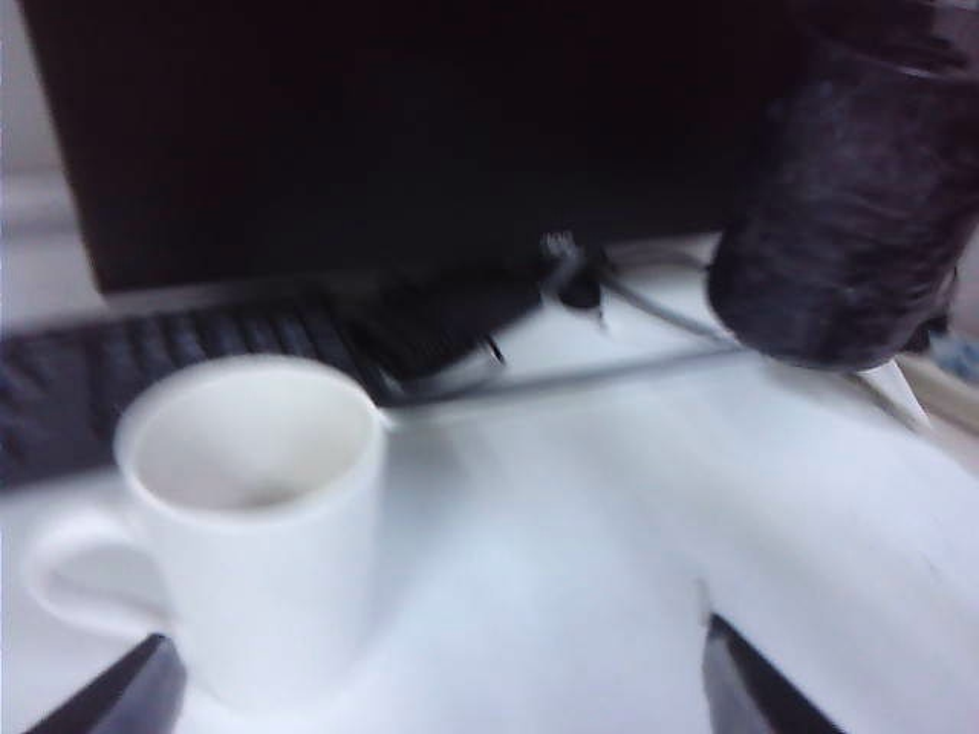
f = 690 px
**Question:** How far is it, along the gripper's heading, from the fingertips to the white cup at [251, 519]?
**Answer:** ~9.9 centimeters

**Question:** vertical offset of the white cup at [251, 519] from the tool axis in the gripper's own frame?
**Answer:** down 6.5 centimeters

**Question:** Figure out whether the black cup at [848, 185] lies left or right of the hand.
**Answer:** right

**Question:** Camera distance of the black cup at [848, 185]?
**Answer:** ~19.1 centimeters

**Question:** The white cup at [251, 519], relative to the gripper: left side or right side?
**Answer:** left

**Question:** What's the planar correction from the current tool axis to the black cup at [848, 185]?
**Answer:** right 10.3 centimeters, up 3.0 centimeters

